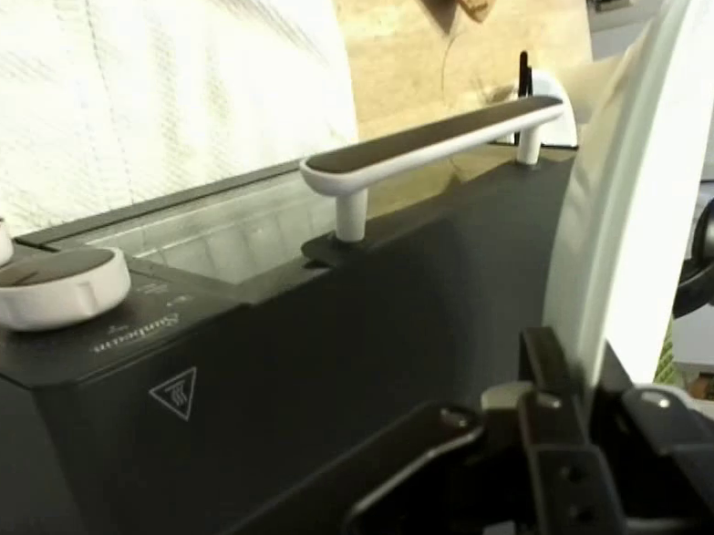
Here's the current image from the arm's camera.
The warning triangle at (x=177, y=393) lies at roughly 21.3 centimeters from the camera.
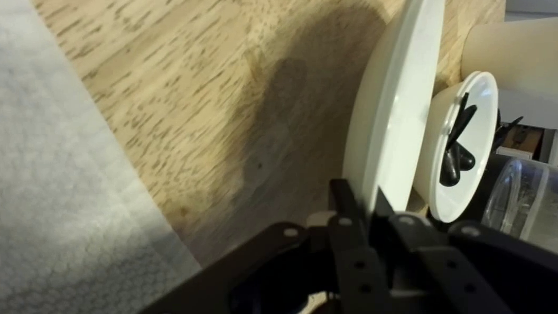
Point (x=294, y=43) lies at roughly 19.2 centimeters from the camera.
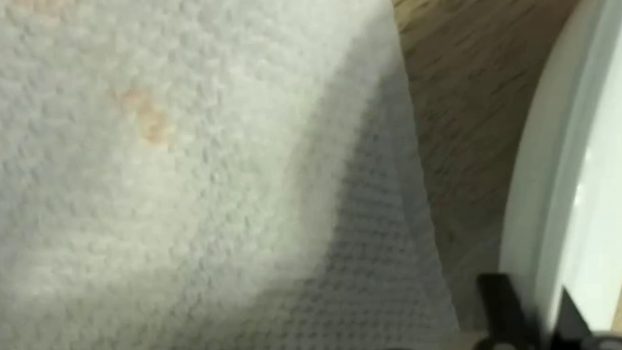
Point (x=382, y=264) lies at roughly 20.9 centimeters from the camera.
